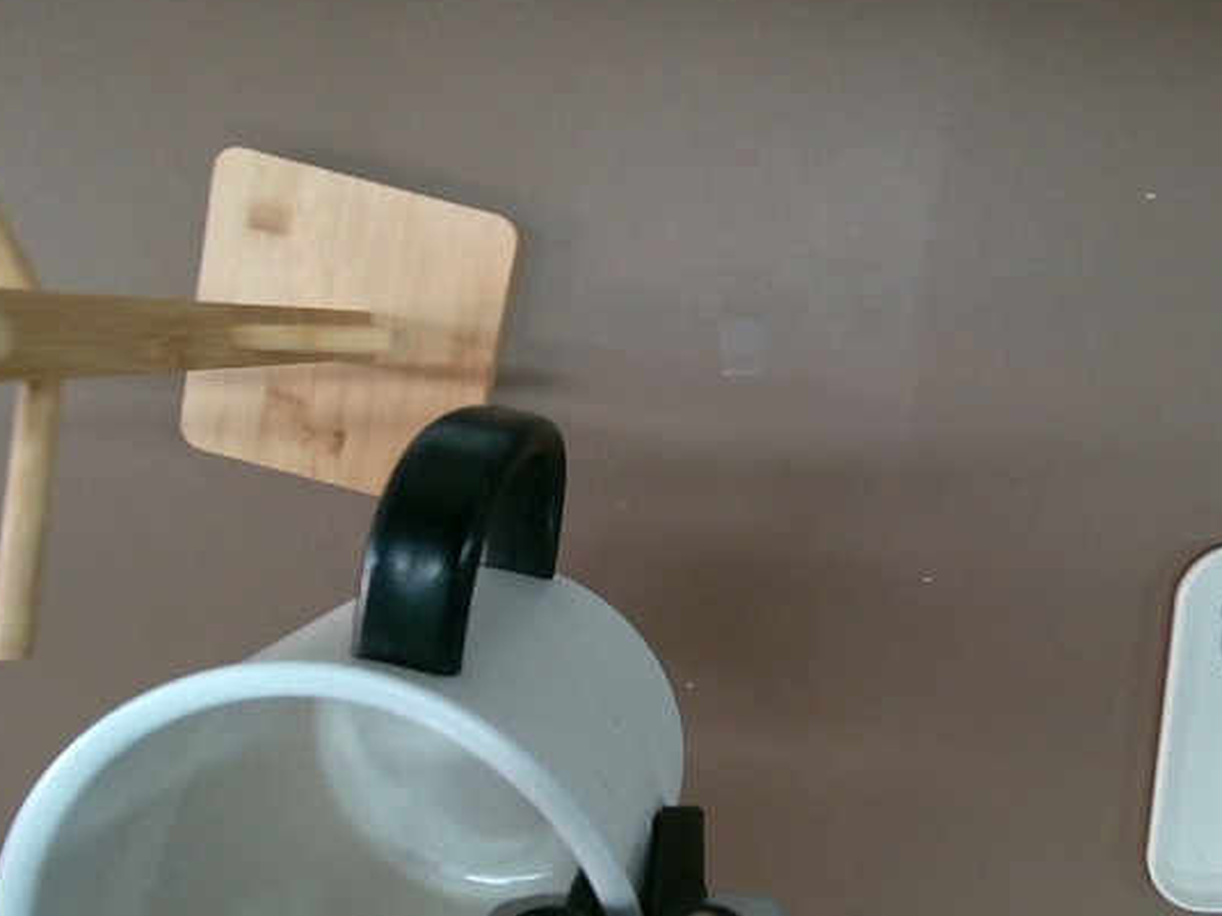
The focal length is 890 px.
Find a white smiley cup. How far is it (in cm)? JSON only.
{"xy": [428, 775], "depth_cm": 20.0}
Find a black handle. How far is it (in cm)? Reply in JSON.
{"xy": [478, 485], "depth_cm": 13.8}
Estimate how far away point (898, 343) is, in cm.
45.6
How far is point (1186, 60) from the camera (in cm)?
42.3
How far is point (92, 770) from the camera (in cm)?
12.6
